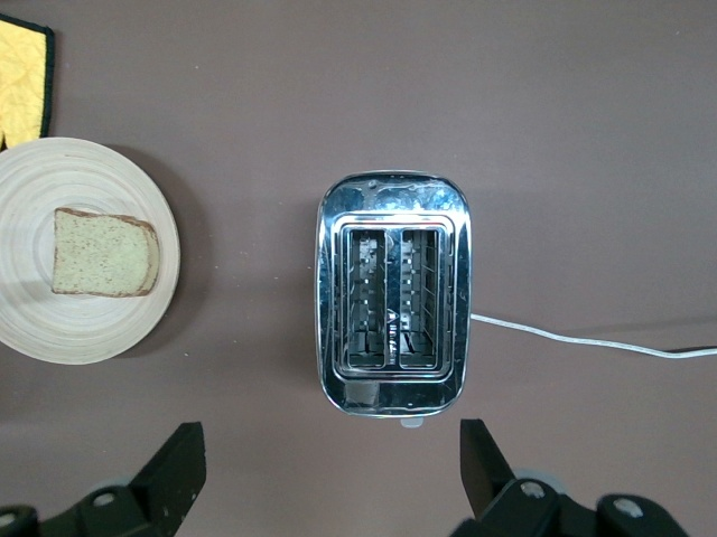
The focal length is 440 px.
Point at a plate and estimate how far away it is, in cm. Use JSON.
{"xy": [45, 324], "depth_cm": 60.1}
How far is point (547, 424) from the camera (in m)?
0.62
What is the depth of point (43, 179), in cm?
58.9
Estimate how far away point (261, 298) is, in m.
0.62
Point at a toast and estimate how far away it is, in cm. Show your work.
Location: (104, 253)
Edges: (55, 250), (159, 257)
Size in the image = sqrt((159 - 55)**2 + (257 - 250)**2) = 104 px
Real size ~ 14.6 cm
Distance from the camera = focal length * real size / size in the image = 440 * 14.6 / 104 = 61.8 cm
